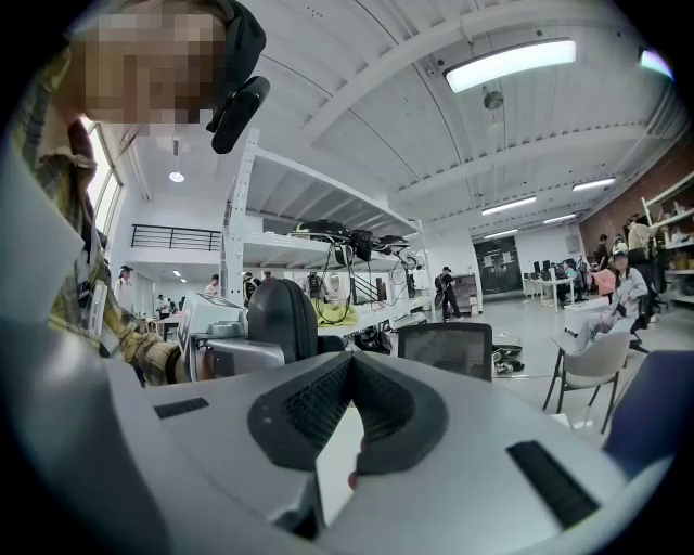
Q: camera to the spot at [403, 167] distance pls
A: about 2245 mm
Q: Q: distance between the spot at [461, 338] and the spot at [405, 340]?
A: about 309 mm
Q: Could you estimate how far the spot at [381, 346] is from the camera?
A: about 1305 mm
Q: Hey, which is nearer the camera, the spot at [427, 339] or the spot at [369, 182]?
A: the spot at [427, 339]
